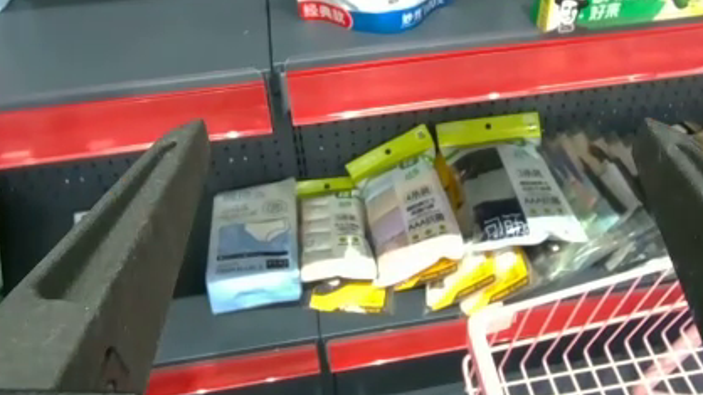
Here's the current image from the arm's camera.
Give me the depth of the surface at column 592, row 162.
32.7 inches
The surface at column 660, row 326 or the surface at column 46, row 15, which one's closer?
the surface at column 46, row 15
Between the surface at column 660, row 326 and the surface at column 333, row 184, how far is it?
22.0 inches
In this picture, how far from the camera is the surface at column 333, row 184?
33.5 inches
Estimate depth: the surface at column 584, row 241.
28.5 inches
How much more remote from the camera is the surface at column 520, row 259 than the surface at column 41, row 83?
12.4 inches
